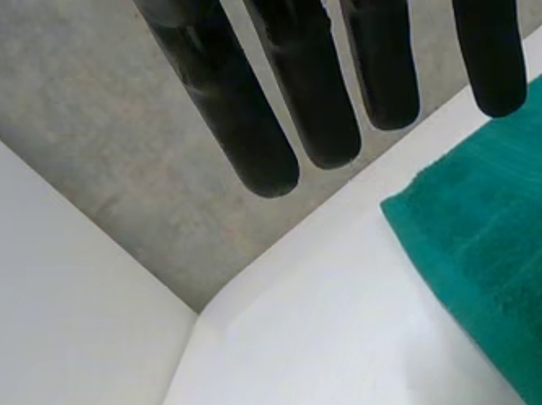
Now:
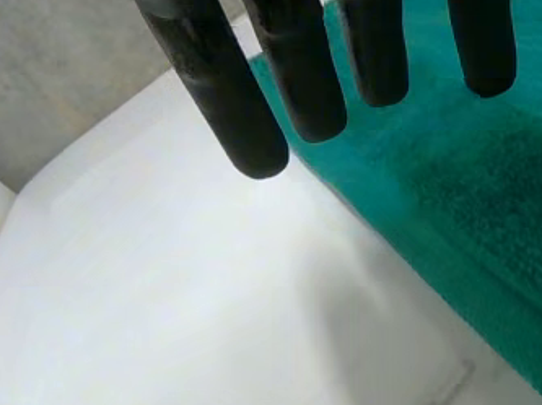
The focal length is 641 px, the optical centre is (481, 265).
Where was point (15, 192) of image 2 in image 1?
[197, 313]
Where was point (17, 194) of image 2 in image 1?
[198, 314]
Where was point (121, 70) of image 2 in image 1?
[287, 203]
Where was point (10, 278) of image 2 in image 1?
[191, 396]
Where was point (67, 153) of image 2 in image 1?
[240, 277]
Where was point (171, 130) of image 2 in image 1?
[329, 260]
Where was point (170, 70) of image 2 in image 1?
[328, 201]
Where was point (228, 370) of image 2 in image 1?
out of view
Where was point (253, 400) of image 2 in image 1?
out of view
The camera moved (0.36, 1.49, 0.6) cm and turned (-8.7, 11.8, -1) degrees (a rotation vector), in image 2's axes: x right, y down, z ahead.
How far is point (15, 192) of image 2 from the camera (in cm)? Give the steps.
Match in image 1: (197, 313)
Lens distortion: too large to triangulate
Estimated depth ≈ 60.3 cm
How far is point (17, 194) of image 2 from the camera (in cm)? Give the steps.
Match in image 1: (198, 314)
Lens distortion: too large to triangulate
Estimated depth ≈ 59.4 cm
